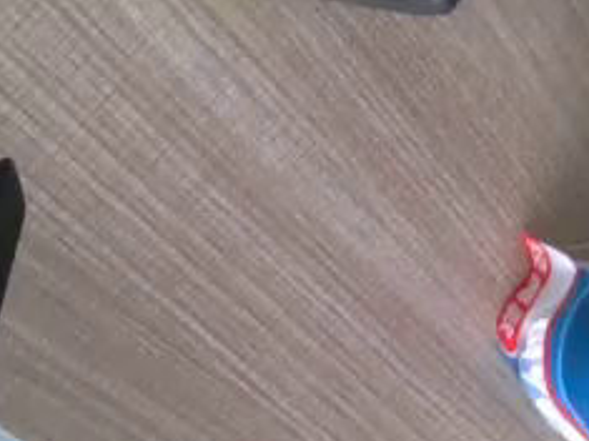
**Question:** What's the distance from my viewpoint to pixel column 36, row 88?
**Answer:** I'd say 23.4 centimeters.

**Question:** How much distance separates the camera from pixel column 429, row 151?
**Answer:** Depth: 27.7 centimeters.

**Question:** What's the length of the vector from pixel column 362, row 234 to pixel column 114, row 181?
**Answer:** Roughly 8.6 centimeters in a straight line.

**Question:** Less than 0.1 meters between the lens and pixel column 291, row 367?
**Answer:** nope

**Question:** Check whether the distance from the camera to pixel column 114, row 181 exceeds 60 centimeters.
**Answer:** nope

